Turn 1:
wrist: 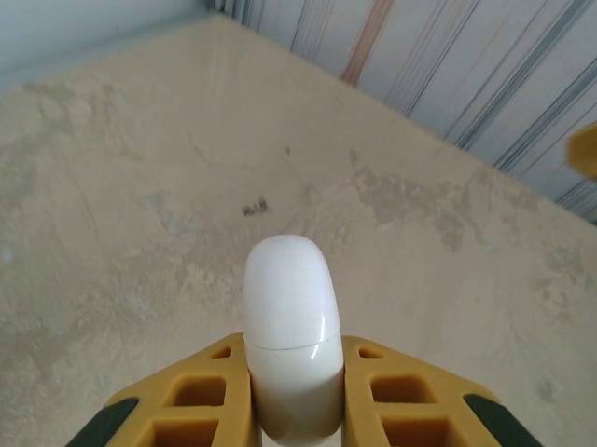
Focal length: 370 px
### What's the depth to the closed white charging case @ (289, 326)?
6.8 cm

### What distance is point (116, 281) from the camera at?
26.9 cm

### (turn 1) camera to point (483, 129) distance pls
58.3 cm

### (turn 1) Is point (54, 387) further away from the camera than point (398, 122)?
no

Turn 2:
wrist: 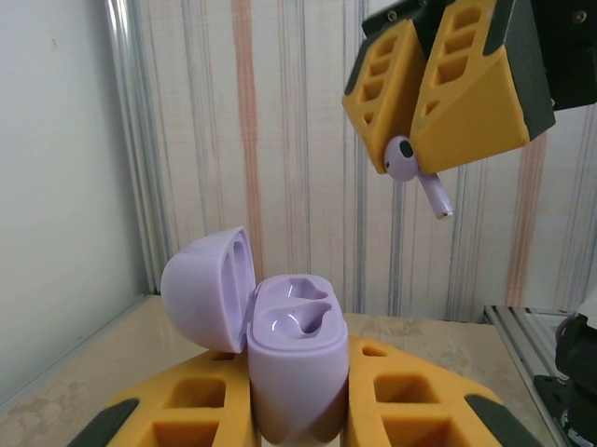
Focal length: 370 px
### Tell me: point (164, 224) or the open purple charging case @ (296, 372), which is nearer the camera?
the open purple charging case @ (296, 372)

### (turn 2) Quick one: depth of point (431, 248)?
71.8 cm

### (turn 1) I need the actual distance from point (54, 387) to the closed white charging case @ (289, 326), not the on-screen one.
22.3 cm

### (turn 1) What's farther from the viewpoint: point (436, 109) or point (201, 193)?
point (436, 109)

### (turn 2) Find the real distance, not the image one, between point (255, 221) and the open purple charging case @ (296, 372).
73.2 cm

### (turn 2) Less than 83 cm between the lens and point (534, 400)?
yes

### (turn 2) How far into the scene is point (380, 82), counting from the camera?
14.2 cm

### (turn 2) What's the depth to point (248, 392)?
6.6 cm

